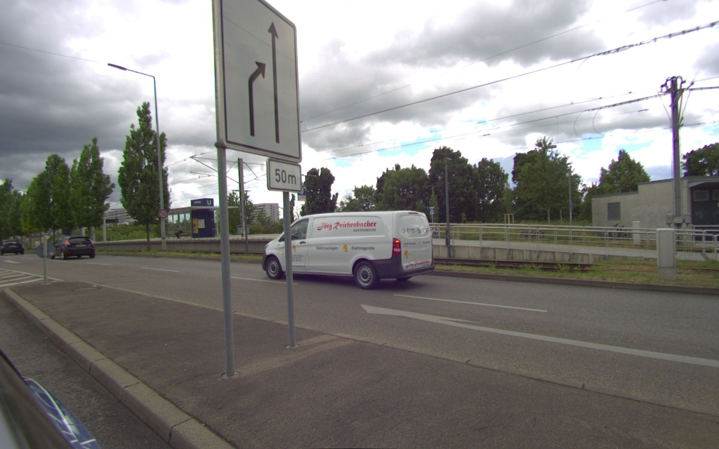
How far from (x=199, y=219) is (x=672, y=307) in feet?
114

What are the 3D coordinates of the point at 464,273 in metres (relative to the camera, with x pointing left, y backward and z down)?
(-2.96, -10.03, 1.31)

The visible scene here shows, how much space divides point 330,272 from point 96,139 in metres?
33.9

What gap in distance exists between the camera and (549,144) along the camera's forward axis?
30.1m

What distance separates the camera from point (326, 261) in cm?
952

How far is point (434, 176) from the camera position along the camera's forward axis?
44.0 metres

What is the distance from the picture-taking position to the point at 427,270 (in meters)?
7.91

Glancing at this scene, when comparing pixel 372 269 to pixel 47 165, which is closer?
pixel 372 269

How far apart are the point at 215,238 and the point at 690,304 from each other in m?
34.1

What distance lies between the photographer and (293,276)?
1051cm

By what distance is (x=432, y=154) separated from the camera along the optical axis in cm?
4575

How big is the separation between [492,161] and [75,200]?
147 feet

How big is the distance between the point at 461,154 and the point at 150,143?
33.9 metres

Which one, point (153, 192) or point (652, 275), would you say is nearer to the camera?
point (652, 275)

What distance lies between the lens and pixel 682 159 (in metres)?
18.8

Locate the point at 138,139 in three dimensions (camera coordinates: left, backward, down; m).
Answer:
(14.89, -25.83, -5.61)

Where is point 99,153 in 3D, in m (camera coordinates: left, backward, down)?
(23.09, -33.97, -6.19)

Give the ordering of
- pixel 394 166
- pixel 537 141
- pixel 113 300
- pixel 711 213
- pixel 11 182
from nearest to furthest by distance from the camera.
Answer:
pixel 113 300
pixel 711 213
pixel 537 141
pixel 394 166
pixel 11 182

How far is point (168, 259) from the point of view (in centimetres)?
2046

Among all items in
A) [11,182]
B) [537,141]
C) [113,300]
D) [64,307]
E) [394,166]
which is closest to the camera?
[64,307]

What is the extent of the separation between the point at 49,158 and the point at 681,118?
5384cm

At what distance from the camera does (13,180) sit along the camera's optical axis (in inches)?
2297

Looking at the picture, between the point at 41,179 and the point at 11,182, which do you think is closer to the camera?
the point at 41,179
